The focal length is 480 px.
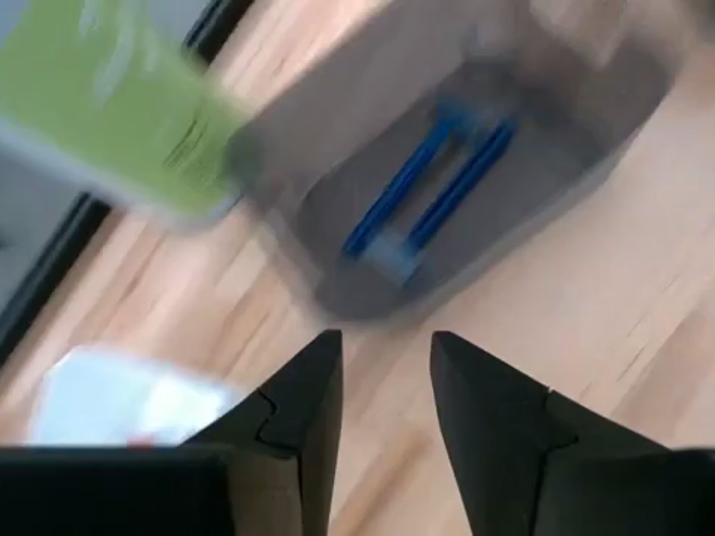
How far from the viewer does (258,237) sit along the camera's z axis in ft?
1.133

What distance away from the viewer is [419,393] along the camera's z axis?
0.283 metres

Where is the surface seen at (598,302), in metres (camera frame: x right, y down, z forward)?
(0.131, 0.019, 0.266)

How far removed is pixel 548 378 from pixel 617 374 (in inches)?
1.33

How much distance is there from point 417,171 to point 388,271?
65 mm

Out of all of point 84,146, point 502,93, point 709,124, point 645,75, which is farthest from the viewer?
point 502,93

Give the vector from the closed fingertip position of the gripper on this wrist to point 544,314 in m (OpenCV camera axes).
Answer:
(0.098, 0.006, 0.164)

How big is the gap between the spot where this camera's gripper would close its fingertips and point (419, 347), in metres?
0.185

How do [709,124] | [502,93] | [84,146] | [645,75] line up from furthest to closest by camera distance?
[502,93] → [709,124] → [84,146] → [645,75]

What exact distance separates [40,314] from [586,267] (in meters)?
0.413

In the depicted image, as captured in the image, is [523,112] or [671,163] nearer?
[671,163]

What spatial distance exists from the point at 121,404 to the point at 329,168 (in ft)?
0.684

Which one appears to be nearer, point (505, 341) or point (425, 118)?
point (505, 341)

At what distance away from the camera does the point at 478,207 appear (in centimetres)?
30.0

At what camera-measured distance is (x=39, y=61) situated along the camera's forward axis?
20.4 cm

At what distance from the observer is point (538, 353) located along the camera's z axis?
0.269 m

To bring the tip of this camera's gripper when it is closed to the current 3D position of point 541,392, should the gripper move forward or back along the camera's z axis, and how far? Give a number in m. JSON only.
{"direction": "back", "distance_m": 0.035}

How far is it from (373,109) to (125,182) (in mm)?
160

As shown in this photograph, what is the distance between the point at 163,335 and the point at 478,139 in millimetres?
258

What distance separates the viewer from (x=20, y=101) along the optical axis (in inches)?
8.35

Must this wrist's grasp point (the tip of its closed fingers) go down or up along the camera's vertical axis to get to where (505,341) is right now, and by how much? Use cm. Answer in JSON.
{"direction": "down", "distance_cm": 2.2}

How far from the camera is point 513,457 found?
0.217 feet

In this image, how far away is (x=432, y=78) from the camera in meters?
0.321

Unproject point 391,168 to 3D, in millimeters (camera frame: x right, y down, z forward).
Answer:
(22, -66, 323)

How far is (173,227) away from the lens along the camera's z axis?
1.197 ft

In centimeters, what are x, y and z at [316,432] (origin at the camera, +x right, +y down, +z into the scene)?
(-0.6, 2.5, 7.3)

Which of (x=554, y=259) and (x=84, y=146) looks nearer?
(x=84, y=146)
